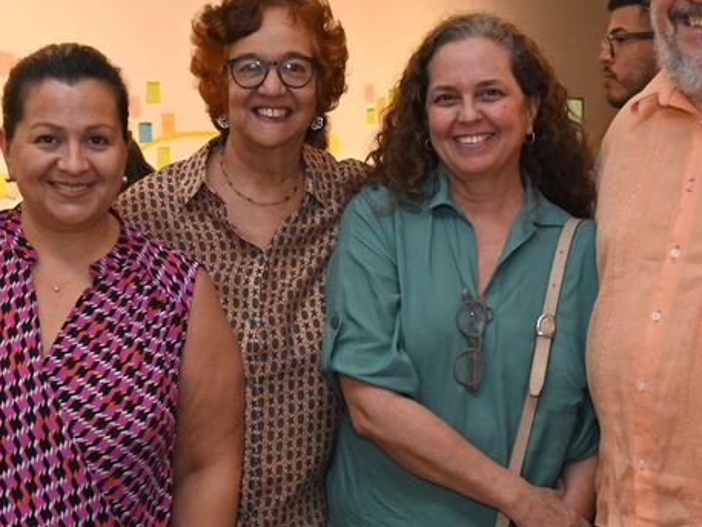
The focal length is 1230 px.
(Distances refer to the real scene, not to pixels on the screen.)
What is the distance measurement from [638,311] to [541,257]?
29 cm

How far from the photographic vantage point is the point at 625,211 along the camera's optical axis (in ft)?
6.89

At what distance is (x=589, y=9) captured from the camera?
8858mm

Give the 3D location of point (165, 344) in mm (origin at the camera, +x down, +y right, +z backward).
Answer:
(131, -298, -1990)

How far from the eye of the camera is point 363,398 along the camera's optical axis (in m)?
2.20

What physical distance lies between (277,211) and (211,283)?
1.31 ft

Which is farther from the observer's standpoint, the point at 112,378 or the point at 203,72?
the point at 203,72

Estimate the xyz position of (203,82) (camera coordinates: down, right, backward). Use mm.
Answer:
(-373, -303, -2551)

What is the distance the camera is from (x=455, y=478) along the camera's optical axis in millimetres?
2143

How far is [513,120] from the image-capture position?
227cm

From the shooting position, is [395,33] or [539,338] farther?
[395,33]

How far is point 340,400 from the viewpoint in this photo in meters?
2.44

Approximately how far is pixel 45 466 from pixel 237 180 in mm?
793

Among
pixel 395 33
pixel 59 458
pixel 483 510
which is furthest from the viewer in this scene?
pixel 395 33

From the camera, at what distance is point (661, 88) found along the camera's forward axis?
214 centimetres

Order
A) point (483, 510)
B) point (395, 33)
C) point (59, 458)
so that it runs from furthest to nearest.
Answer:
point (395, 33) > point (483, 510) > point (59, 458)

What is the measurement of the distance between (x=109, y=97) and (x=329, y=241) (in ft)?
2.03

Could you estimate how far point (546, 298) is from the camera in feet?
7.26

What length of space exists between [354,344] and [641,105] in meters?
0.67

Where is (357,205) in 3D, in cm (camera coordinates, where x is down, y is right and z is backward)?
(-11, 1, -238)

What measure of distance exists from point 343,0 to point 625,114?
4006 mm

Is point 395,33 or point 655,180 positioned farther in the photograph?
point 395,33

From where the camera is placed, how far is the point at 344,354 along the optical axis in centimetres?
221
